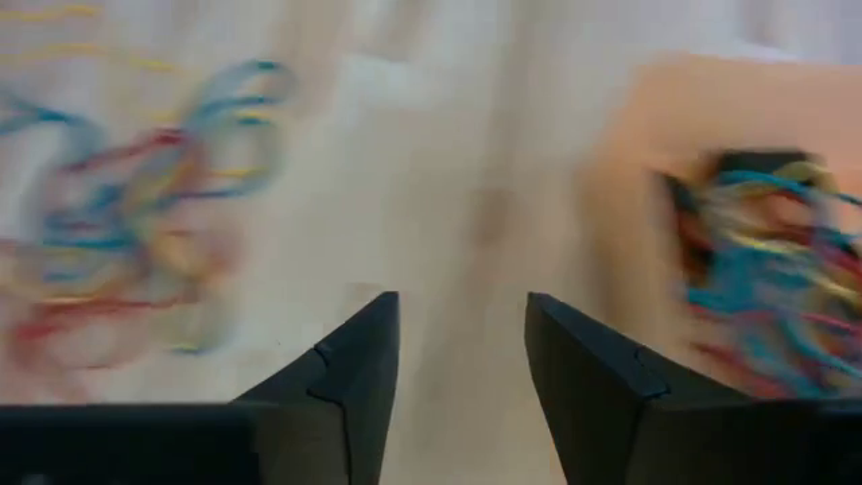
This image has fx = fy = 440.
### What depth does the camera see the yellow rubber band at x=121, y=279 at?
~19.9 cm

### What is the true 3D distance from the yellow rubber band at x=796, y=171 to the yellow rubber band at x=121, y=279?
~33.2 cm

